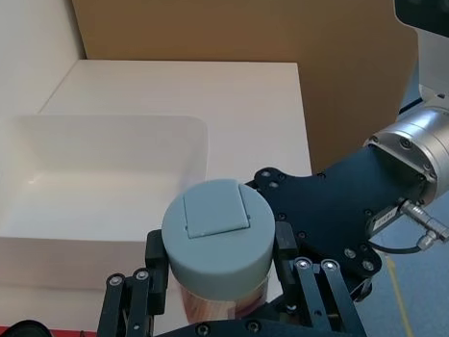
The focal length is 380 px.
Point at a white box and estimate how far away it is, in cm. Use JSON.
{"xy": [54, 199], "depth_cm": 54.9}
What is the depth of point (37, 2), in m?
0.72
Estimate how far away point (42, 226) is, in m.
0.51
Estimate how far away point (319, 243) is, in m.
0.20
